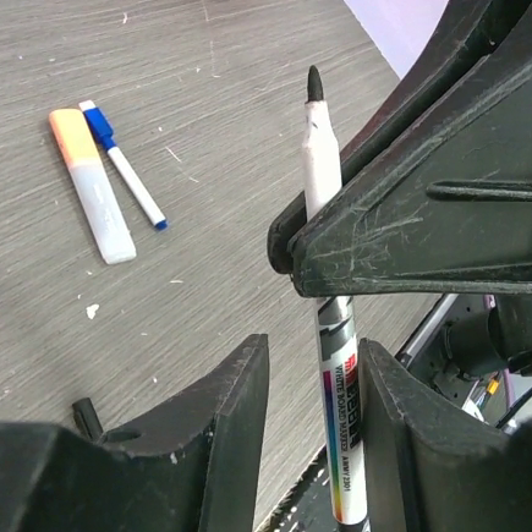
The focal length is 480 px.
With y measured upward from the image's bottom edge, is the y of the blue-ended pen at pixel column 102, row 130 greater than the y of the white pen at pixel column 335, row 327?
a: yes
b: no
a
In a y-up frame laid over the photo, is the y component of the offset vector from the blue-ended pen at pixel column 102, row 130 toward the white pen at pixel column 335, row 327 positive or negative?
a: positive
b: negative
b
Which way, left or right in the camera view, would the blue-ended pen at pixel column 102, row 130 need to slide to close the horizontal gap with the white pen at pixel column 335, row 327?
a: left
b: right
b
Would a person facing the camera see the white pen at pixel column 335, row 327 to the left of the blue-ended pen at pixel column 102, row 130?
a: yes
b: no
a
